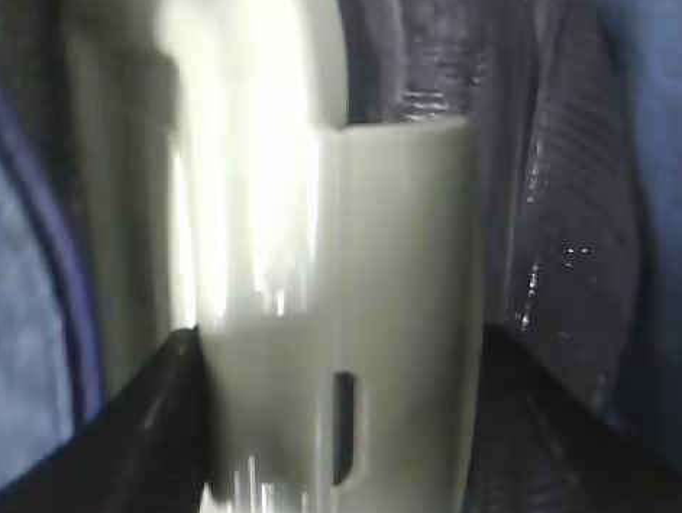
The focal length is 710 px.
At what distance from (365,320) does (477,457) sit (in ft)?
0.122

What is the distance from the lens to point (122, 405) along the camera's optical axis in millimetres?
92

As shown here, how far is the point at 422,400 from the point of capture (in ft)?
0.305

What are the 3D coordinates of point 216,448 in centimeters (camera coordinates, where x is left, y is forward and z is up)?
(1.9, 11.0, -2.9)

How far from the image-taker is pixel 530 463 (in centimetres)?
8.9

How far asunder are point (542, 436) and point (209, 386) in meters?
0.051

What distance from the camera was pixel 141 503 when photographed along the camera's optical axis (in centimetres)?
8.3

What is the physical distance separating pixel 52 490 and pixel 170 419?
20 millimetres

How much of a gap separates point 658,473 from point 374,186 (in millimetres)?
44

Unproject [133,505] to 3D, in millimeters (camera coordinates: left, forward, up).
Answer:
(22, 79, -27)

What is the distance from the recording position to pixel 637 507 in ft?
0.230

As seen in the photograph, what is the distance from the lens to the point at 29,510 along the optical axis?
2.79 inches

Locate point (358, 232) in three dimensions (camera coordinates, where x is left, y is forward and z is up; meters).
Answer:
(-0.002, 0.087, 0.003)

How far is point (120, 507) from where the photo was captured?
2.94 inches

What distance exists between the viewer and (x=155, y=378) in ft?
0.322

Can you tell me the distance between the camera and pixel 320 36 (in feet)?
0.284

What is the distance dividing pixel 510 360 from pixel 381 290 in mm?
26
